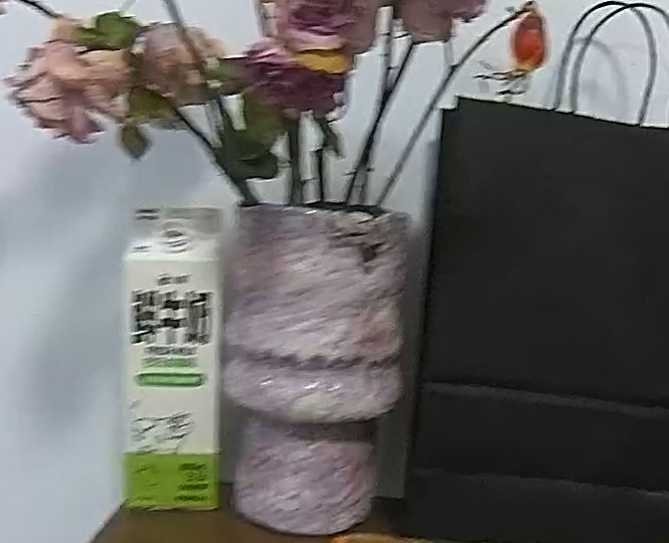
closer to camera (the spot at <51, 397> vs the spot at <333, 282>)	spot at <333, 282>
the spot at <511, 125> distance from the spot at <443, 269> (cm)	11.2
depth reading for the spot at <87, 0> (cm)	62.8
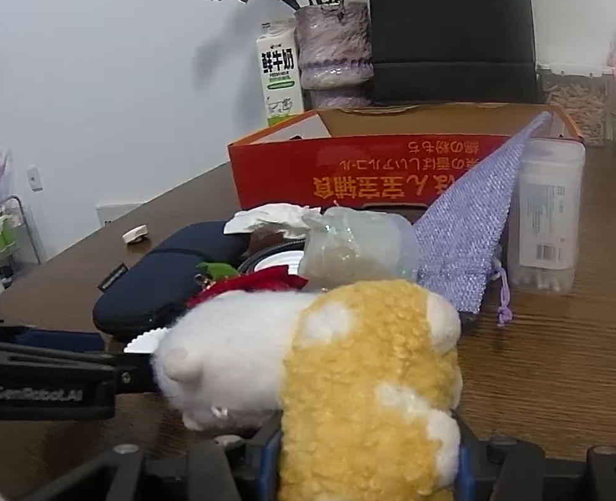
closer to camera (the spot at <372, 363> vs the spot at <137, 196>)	spot at <372, 363>
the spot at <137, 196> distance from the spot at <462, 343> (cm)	122.4
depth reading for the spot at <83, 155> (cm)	133.4
